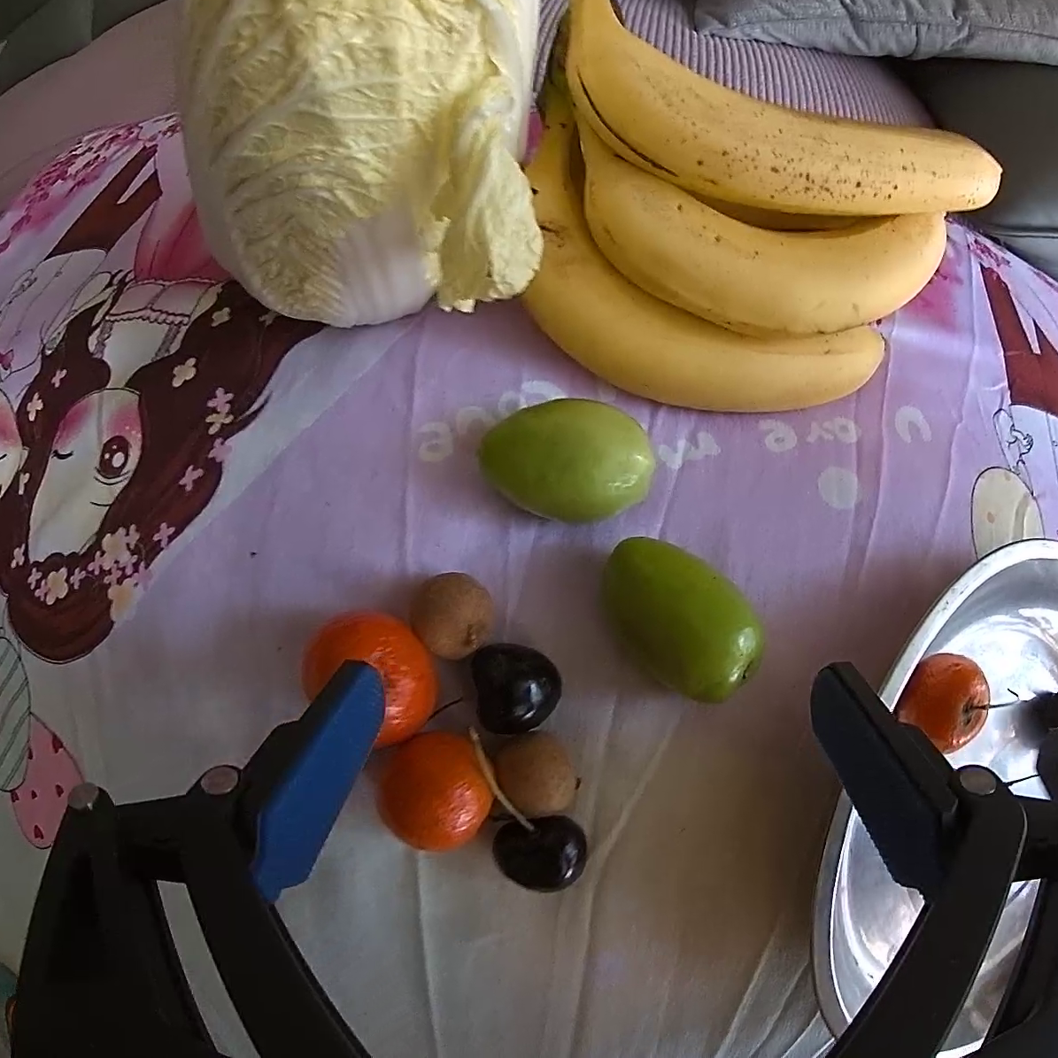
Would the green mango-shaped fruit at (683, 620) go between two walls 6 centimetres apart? yes
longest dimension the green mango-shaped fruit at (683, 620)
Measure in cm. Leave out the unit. 5.4
